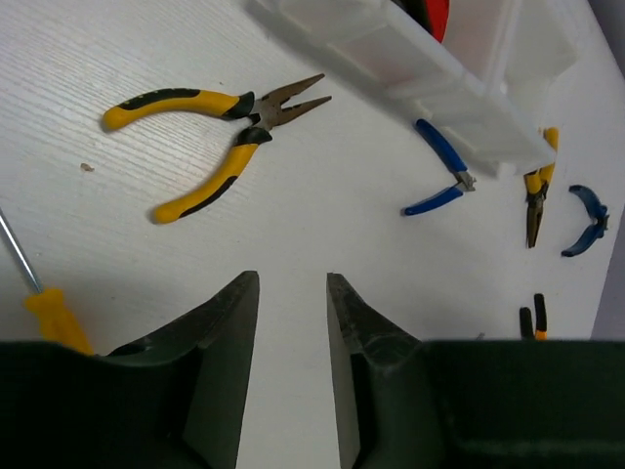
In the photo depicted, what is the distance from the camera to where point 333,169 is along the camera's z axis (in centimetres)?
32.0

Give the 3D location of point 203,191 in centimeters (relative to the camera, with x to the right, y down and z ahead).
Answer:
(-6.6, -3.0, 25.0)

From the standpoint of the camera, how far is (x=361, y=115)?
13.02 inches

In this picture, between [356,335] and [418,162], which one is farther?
[418,162]

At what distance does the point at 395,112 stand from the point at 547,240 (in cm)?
36.0

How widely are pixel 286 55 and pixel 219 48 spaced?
5.3cm

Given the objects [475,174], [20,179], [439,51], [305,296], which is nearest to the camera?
[20,179]

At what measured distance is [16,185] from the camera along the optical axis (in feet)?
0.661

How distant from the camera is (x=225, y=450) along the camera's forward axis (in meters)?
0.099

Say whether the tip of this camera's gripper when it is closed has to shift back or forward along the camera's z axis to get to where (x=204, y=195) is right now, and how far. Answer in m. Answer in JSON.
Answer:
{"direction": "forward", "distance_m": 0.100}

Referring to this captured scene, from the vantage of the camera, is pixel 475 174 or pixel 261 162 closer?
pixel 261 162

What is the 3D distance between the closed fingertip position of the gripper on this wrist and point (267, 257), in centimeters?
14.7

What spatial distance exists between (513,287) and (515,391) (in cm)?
55.5

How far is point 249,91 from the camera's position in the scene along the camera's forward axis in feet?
0.886

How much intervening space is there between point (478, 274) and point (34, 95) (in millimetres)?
455

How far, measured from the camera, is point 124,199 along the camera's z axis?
9.15 inches

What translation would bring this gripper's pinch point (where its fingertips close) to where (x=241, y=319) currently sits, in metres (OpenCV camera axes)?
(-0.015, 0.009, -0.029)

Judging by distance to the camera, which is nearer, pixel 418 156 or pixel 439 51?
pixel 439 51

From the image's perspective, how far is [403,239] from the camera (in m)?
0.379

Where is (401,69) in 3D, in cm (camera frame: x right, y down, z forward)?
(7.5, -13.1, 29.7)

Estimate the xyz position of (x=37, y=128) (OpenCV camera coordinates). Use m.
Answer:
(-0.144, -0.059, 0.204)

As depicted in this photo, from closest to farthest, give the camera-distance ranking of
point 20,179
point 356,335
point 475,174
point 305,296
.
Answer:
point 356,335, point 20,179, point 305,296, point 475,174

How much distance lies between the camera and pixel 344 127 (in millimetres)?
321

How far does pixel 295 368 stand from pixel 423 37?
267mm

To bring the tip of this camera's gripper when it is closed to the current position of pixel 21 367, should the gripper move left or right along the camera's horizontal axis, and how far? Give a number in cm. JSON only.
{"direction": "left", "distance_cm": 2.0}

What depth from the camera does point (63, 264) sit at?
0.715 feet

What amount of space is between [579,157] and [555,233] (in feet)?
0.425
